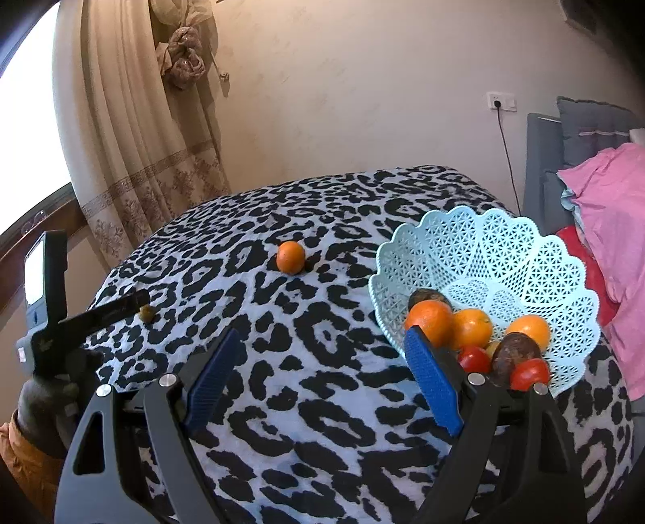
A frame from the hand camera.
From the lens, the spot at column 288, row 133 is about 111.8cm away.
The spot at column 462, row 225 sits 24.3cm from the camera.
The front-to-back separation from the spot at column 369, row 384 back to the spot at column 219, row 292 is 12.9cm.
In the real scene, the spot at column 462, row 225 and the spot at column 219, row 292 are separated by 30.7cm, point to point.
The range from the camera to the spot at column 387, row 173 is 51.5cm.
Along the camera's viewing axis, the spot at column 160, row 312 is 29.3cm out.
